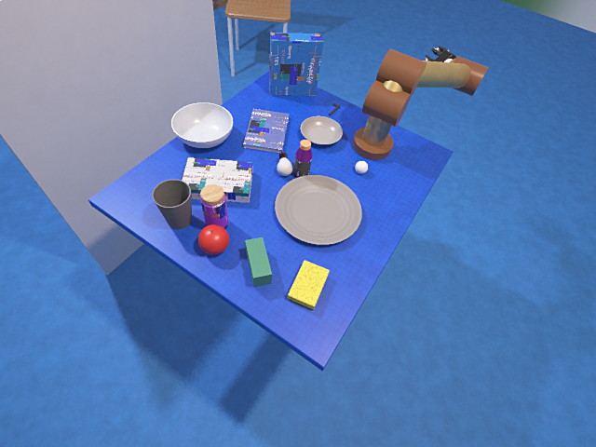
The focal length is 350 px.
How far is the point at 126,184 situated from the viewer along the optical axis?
101.1 centimetres

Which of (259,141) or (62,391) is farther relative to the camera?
(62,391)

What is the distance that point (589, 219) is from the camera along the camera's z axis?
220.8 cm

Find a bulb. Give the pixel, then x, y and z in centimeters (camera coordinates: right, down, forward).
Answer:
(284, 165), at (-4.0, -17.2, 105.0)

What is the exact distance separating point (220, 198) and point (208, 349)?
3.132ft

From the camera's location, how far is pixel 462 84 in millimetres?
1198

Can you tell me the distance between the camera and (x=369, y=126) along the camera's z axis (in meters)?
1.110

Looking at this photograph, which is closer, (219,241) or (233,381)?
(219,241)

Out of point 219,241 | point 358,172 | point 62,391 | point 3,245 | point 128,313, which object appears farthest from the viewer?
point 3,245

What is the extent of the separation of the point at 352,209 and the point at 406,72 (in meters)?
0.410

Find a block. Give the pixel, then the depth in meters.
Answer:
(258, 262), 0.849 meters

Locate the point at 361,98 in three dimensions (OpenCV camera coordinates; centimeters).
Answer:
(49.0, -96.1, 271.8)

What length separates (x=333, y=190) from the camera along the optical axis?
1.058 metres

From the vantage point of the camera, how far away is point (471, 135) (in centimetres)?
258.0

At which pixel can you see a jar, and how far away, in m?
(214, 206), 0.853 m

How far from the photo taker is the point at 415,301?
177.6cm

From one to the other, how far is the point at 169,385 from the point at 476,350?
4.533 feet

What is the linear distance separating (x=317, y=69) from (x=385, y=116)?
0.363 metres

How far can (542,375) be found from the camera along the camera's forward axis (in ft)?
5.312

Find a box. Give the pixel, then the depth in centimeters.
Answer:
(294,63), 121.9 centimeters

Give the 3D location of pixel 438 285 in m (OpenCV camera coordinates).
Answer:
(0.728, 0.322, 1.839)
